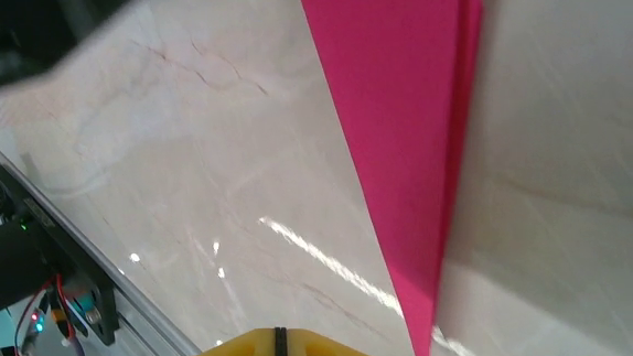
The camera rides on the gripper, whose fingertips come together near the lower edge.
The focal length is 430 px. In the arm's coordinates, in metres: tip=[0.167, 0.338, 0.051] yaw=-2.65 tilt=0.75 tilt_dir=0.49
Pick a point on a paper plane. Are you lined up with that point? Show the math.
Paper plane: at (390, 88)
Where the gripper would land if lowered vertically: (382, 266)
Offset right in the picture ≈ -0.002 m
Offset up in the picture ≈ 0.049 m
Picture right, in the arm's axes = (cos(yaw), sin(yaw)) = (cos(-2.65), sin(-2.65)) = (-0.882, -0.472)
Picture up, in the arm's axes = (-sin(yaw), cos(yaw)) = (0.472, -0.882)
Move = offset right * picture right + offset up * picture up = -0.002 * (-0.882, -0.472) + 0.049 * (0.472, -0.882) = (0.025, -0.042) m
Goal = tip + move = (0.167, 0.338) + (0.025, -0.042) = (0.192, 0.296) m
Length of the move = sqrt(0.025^2 + (-0.042)^2) = 0.049 m
Lined up (within 0.02 m)? 0.049 >= 0.02, so no
